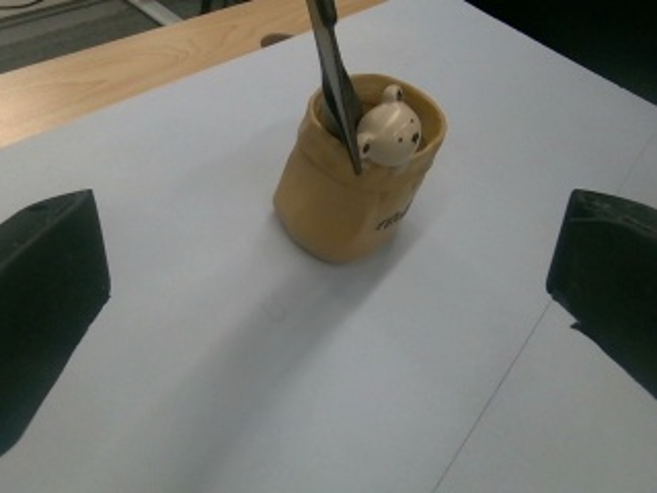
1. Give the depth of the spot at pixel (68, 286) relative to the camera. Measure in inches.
2.8
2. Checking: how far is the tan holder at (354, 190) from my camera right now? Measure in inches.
8.6
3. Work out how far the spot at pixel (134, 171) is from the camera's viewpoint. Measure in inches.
10.6
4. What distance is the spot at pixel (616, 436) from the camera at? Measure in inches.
9.4
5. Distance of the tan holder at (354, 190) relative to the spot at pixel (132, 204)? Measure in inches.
5.2
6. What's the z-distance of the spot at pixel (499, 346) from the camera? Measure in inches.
10.1
